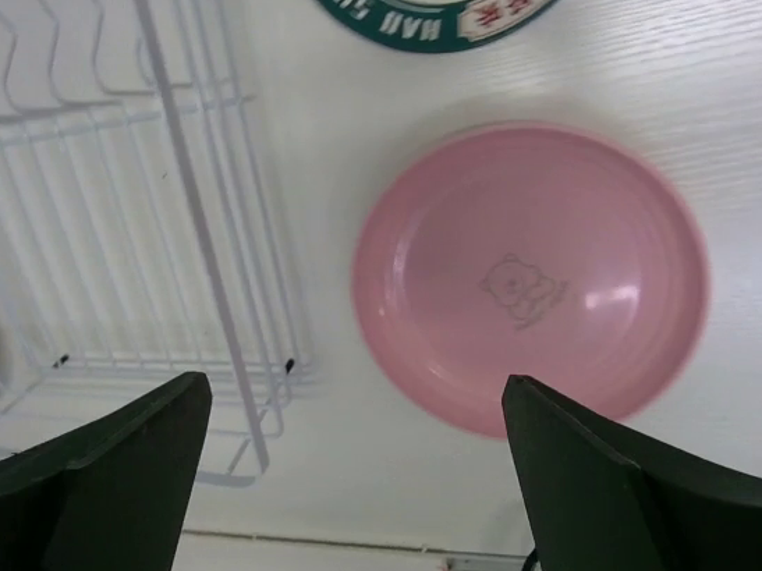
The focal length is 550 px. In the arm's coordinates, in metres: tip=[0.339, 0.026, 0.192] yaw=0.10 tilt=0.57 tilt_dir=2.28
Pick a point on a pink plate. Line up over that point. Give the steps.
Pink plate: pixel (528, 249)
Going straight down, the gripper lands at: (470, 214)
Offset right in the image ≈ 0.035 m
Offset up in the image ≈ -0.020 m
Image right, in the arm's axes = (cos(yaw), sin(yaw)) = (cos(0.10), sin(0.10)) = (0.995, 0.100)
Image up, in the arm's axes = (-sin(yaw), cos(yaw)) = (-0.100, 0.995)
Move = offset right × image right + offset up × image up = 0.035 × (0.995, 0.100) + (-0.020) × (-0.100, 0.995) = (0.037, -0.016) m
New position = tip + move = (0.339, 0.026) + (0.037, -0.016) = (0.376, 0.010) m
Length of the move = √(0.037² + (-0.016)²) = 0.040 m
Lined up to begin with (within 0.02 m)? 0.040 ≥ 0.02, so no
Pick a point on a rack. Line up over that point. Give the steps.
Rack: pixel (92, 222)
Going straight down, the gripper lands at: (470, 214)
Offset right in the image ≈ -0.290 m
Offset up in the image ≈ -0.028 m
Image right, in the arm's axes = (cos(yaw), sin(yaw)) = (cos(0.10), sin(0.10)) = (0.995, 0.100)
Image up, in the arm's axes = (-sin(yaw), cos(yaw)) = (-0.100, 0.995)
Move = offset right × image right + offset up × image up = -0.290 × (0.995, 0.100) + (-0.028) × (-0.100, 0.995) = (-0.286, -0.057) m
New position = tip + move = (0.339, 0.026) + (-0.286, -0.057) = (0.053, -0.031) m
Length of the move = √((-0.286)² + (-0.057)²) = 0.292 m
Lined up to begin with (within 0.02 m)? 0.292 ≥ 0.02, so no
